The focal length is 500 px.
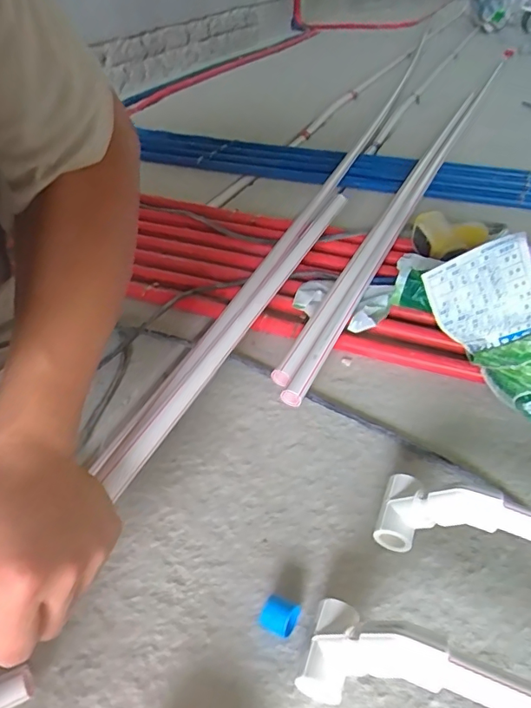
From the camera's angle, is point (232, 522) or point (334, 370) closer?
point (232, 522)

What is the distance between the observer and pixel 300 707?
319 millimetres

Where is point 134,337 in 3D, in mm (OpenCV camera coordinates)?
(-159, -21, 610)

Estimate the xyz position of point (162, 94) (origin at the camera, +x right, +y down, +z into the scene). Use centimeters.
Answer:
(-35.5, -89.8, 172.8)

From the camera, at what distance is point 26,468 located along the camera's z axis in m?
0.30

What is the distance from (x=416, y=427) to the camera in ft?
1.62

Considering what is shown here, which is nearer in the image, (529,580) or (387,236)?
(529,580)

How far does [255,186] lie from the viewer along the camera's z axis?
982mm

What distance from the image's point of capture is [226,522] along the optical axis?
1.390ft

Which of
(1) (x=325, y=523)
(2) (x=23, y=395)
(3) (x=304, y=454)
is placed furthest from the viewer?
(3) (x=304, y=454)

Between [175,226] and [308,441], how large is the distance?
474mm

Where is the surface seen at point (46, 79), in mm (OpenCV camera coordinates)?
(-116, -146, 266)

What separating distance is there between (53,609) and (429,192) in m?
0.84

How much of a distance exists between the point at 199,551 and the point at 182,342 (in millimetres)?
268

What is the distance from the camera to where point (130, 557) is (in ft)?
1.31

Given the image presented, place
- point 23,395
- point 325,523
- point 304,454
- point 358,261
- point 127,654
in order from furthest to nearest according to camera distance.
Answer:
1. point 358,261
2. point 304,454
3. point 325,523
4. point 127,654
5. point 23,395

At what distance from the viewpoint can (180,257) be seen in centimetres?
74.1

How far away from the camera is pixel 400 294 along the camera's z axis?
55.9 centimetres

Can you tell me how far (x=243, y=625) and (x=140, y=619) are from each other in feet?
0.25

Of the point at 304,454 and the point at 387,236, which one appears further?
the point at 387,236

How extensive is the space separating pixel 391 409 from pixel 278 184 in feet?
2.06

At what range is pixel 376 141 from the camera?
115.4 cm

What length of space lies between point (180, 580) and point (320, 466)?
15.7cm
